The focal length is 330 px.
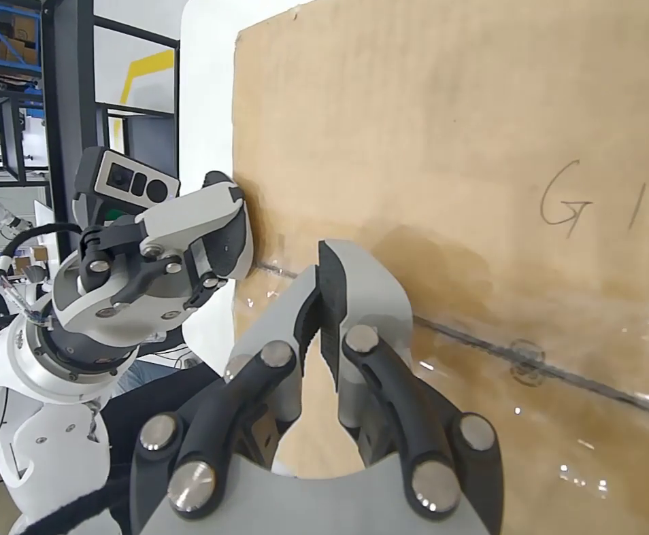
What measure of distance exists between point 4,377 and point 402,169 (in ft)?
0.918

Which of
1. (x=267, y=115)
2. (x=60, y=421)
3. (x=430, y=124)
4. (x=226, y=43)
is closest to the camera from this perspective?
(x=430, y=124)

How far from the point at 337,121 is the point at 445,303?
0.271ft

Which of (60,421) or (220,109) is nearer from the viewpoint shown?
(60,421)

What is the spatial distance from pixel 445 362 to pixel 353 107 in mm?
102

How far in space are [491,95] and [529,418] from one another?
0.100m

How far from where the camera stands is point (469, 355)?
0.363 feet

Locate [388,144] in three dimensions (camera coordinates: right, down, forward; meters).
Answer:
(0.023, -0.044, 0.117)

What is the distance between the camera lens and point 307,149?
0.144 metres

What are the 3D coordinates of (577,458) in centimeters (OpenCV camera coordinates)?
(7.4, 5.7, 9.4)

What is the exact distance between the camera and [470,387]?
11.2cm

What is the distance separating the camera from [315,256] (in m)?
0.152

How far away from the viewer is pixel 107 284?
0.545ft

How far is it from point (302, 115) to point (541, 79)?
9.4 centimetres

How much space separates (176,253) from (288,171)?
0.071 meters

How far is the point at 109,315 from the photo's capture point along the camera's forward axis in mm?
181

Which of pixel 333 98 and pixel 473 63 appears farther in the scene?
pixel 333 98

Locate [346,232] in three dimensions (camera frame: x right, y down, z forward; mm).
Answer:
(8, -13, 137)

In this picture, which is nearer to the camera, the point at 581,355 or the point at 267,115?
the point at 581,355

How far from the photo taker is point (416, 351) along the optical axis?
0.407ft

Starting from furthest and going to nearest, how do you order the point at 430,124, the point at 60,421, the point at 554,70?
1. the point at 60,421
2. the point at 430,124
3. the point at 554,70

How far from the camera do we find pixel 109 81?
80.15 inches

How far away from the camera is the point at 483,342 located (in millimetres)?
107
